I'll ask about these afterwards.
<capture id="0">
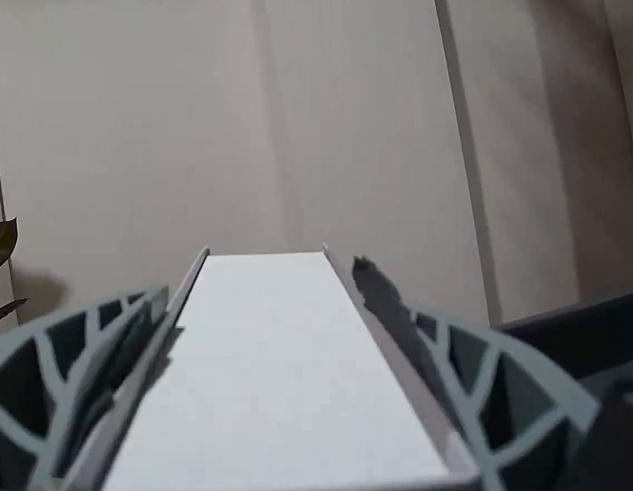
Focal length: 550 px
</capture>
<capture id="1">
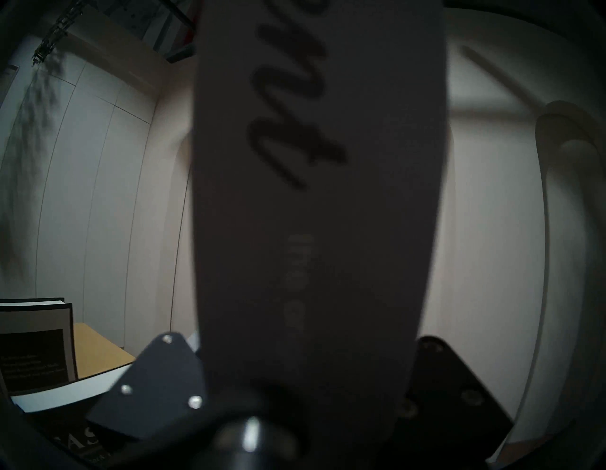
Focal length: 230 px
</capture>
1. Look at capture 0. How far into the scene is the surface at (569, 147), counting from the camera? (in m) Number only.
1.83
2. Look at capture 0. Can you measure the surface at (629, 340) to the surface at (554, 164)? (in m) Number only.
1.53
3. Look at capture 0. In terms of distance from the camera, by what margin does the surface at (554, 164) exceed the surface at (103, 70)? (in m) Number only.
0.38
